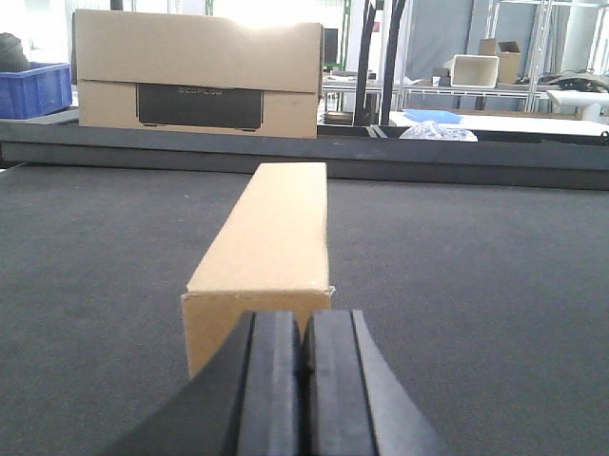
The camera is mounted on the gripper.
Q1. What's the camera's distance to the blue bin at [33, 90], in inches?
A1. About 61.0 inches

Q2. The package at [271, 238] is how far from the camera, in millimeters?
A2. About 215 millimeters

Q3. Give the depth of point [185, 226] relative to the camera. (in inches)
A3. About 25.1 inches

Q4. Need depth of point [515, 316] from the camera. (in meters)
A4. About 0.456 meters

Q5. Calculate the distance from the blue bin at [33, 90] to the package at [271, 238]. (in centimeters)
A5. About 162.9 centimeters

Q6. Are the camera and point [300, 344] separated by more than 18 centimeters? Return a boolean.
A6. False

